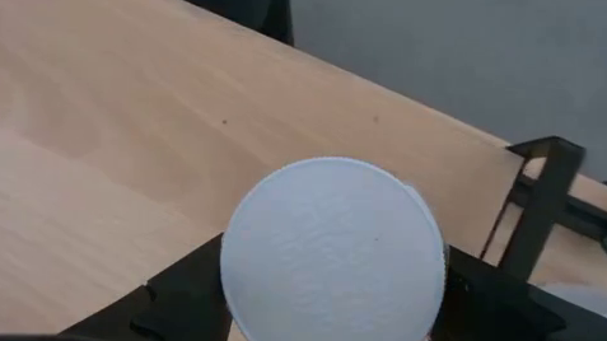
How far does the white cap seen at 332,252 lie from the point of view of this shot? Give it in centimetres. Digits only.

8.5

